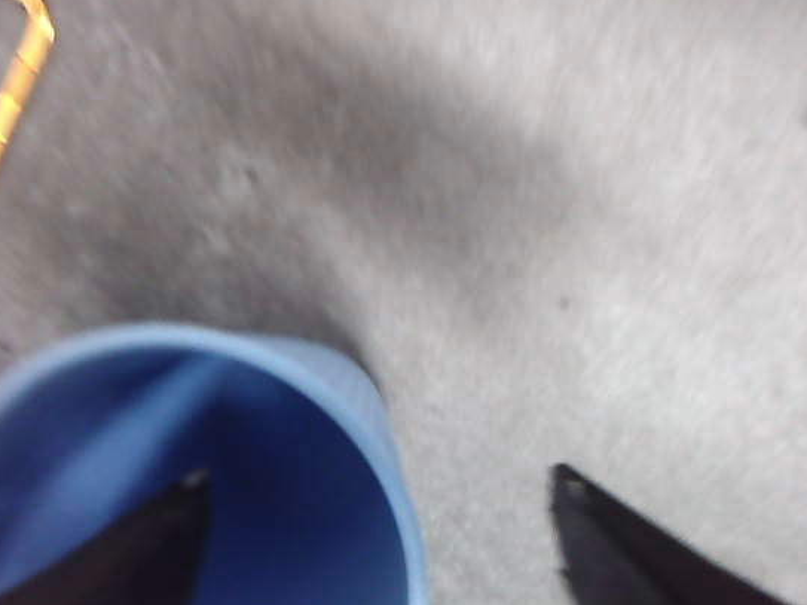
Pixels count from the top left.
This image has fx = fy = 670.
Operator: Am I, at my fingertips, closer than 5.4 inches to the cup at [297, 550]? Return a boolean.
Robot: True
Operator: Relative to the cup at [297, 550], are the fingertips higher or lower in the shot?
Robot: Higher
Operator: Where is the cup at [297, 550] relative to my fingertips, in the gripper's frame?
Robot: 0.9 inches left, 1.6 inches down and 1.4 inches forward
